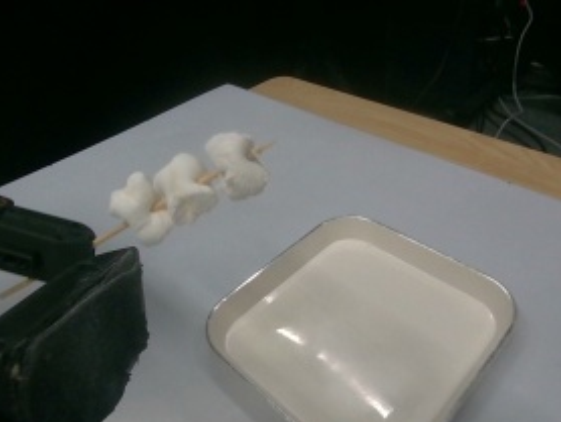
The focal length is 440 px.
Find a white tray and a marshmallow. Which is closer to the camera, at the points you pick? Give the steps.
White tray: pixel (362, 330), depth ~ 27.7 cm
Marshmallow: pixel (188, 196), depth ~ 16.6 cm
Depths: 16.6 < 27.7
Closer: marshmallow
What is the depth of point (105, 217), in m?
0.396
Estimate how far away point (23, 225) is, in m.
0.180
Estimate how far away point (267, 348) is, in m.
0.274
